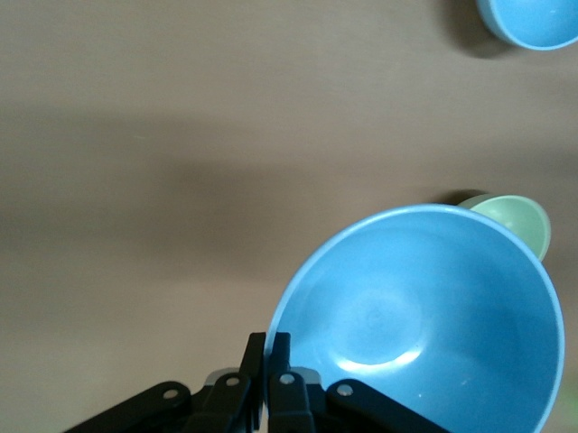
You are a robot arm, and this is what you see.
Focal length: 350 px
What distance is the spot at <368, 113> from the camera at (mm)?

379mm

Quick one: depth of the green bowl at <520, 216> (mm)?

402mm

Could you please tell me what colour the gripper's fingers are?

Black

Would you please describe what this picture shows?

A black gripper is at the rim of a large blue bowl, with a pale green bowl partly behind it and another blue bowl at the top right, all on a plain greyish surface.

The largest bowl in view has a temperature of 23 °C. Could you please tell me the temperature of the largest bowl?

The largest bowl has a temperature of 23 °C.

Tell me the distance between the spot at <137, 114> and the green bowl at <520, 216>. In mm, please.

436mm

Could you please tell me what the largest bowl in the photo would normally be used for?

Holding or serving food

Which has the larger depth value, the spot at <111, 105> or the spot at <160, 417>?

the spot at <111, 105>

